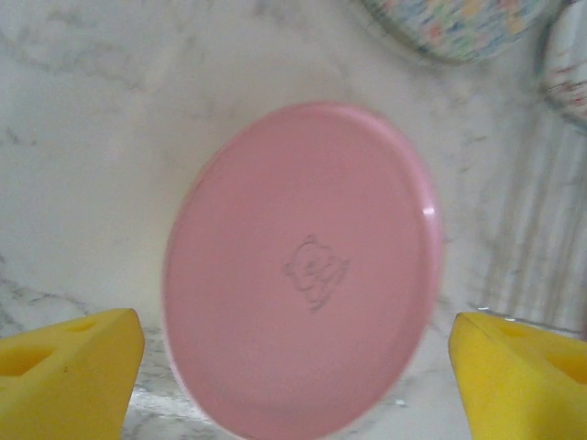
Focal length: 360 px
- the spot at pixel 71,142 distance from viewpoint (centimetres): 17.3
- the spot at pixel 86,244 range from camera (centimetres): 18.0
- the spot at pixel 214,56 / the spot at pixel 348,337 distance (centimetres): 19.7
- distance from camera to the spot at pixel 214,56 (centimetres): 20.2
- the spot at pixel 348,337 z distance from camera (centimetres): 24.6
- depth to the spot at pixel 458,287 (centimetres): 32.2
- camera depth of the spot at pixel 246,285 (centimetres): 20.9
- the spot at pixel 143,82 distance to camera (centimetres): 18.6
